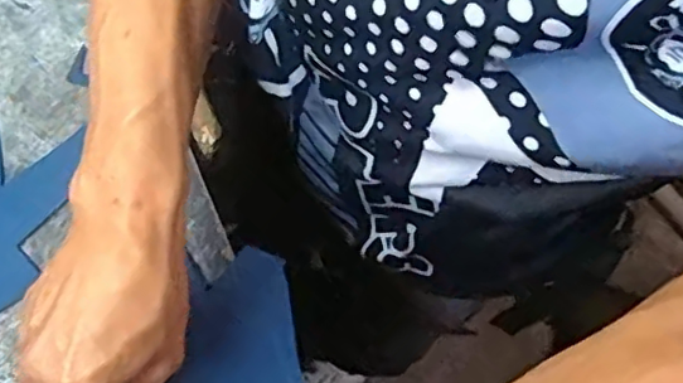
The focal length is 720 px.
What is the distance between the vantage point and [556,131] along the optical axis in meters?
0.306

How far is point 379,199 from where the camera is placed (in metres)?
0.521

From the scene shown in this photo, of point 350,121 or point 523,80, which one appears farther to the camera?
point 350,121

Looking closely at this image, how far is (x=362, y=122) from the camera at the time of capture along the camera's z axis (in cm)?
40.7

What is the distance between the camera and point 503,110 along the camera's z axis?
1.060ft

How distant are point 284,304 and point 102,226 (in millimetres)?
147

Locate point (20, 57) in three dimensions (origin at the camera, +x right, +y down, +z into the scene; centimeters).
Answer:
(-22.4, -9.3, 46.8)

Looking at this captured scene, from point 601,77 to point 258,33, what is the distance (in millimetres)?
326

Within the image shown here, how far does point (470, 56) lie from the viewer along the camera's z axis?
30.1 cm

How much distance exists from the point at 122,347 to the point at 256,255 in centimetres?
13.6

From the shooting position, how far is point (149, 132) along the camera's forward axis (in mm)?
320

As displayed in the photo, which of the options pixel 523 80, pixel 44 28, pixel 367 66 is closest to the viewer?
pixel 523 80

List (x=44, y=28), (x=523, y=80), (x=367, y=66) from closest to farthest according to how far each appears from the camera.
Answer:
(x=523, y=80)
(x=367, y=66)
(x=44, y=28)

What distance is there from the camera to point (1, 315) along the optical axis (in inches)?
16.39

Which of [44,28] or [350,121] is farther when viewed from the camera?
[44,28]

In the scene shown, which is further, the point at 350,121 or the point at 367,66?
the point at 350,121

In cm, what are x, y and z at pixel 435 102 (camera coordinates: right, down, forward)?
(4.3, -4.4, 34.7)

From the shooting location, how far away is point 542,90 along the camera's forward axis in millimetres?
301

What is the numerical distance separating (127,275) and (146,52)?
103 millimetres

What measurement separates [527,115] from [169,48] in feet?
0.532

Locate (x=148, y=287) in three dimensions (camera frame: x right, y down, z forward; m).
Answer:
(-0.089, 0.043, 0.324)

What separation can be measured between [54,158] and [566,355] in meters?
0.320

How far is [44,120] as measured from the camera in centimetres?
45.7
